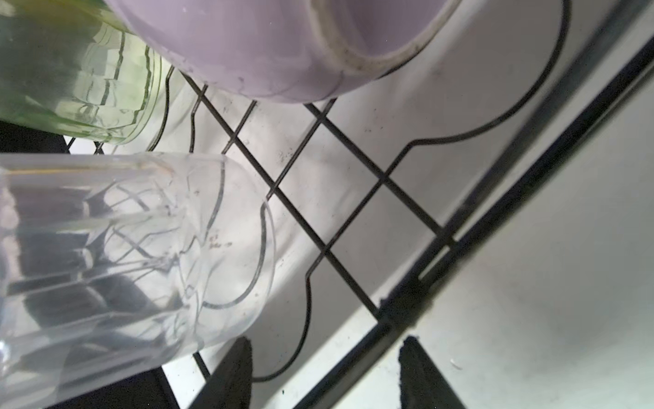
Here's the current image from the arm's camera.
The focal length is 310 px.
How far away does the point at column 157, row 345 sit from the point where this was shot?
115 millimetres
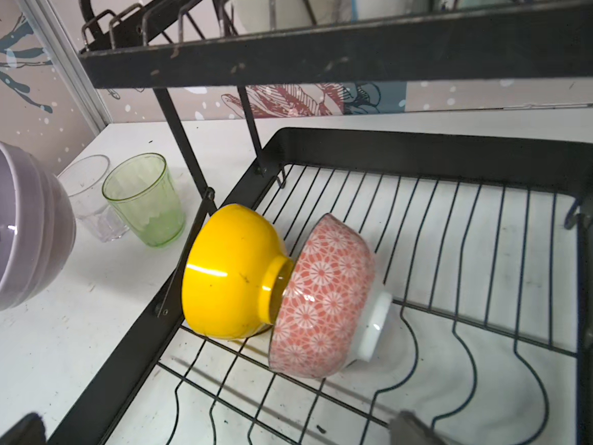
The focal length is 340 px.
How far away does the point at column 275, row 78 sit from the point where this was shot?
137 millimetres
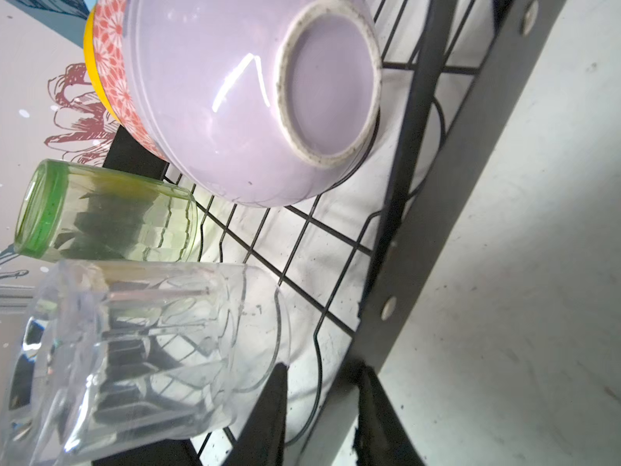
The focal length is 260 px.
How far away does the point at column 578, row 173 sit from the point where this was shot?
95 millimetres
